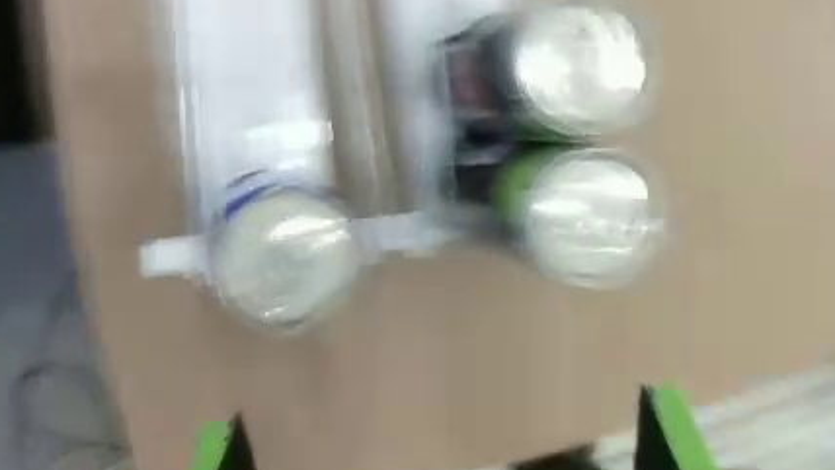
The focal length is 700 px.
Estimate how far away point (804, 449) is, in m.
0.69
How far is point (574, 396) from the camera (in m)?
0.44
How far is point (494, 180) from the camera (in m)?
0.30
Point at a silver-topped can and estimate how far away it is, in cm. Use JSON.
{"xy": [545, 71], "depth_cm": 25.1}
